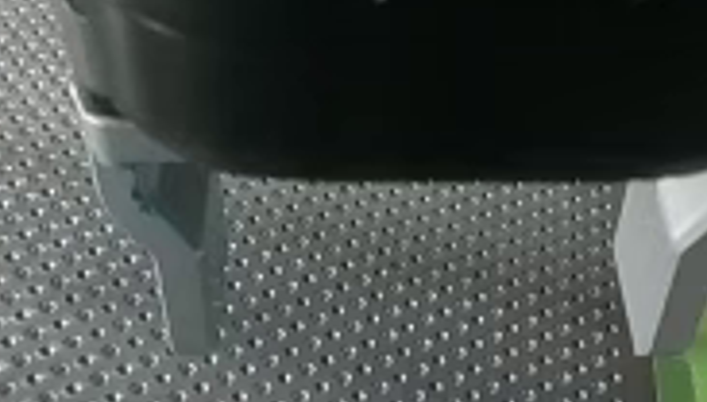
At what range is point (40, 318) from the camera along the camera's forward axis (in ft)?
1.993

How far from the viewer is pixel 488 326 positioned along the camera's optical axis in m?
0.673

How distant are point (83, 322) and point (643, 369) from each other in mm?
316

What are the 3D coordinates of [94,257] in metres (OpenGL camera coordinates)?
(-0.144, -0.031, -0.651)

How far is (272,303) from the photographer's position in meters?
0.651

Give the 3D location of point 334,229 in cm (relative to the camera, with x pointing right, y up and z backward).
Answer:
(-1.2, -1.8, -71.1)

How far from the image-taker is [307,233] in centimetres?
70.4

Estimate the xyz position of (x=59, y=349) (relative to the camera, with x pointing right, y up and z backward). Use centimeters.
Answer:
(-15.0, -7.6, -59.3)

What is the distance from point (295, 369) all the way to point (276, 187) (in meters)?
0.151

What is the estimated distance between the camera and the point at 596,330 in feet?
2.263

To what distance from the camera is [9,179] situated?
687 mm

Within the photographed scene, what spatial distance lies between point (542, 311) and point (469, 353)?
2.56 inches

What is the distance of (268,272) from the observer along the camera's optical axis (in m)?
0.669

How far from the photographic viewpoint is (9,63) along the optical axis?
2.548 ft

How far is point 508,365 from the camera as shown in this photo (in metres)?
0.651

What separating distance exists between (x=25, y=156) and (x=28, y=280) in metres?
0.108
